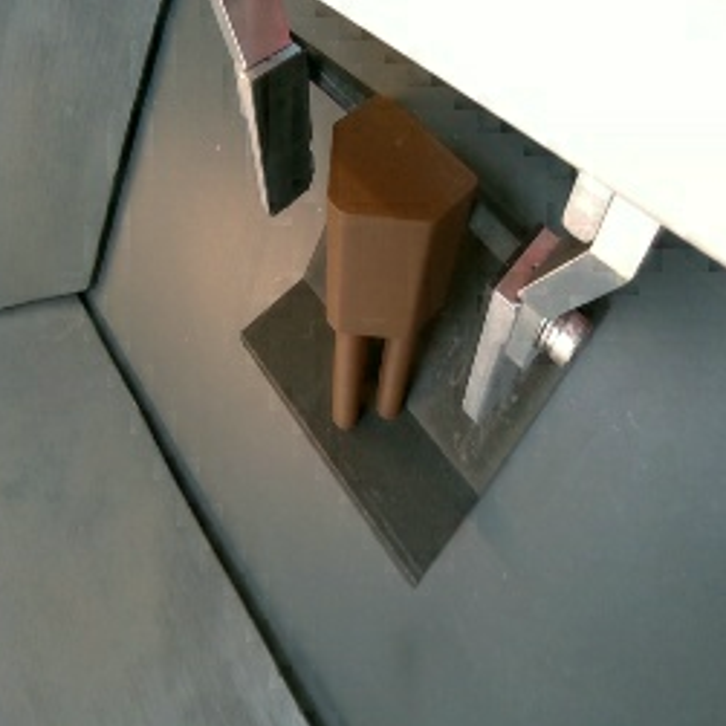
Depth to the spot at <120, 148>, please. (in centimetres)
31 cm

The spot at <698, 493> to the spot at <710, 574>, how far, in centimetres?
2 cm

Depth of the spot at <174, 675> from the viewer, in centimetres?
26 cm

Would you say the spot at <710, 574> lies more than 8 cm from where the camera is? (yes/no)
yes

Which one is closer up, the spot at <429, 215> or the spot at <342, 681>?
the spot at <429, 215>

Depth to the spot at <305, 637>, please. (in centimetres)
26 cm

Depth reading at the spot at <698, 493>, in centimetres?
16 cm

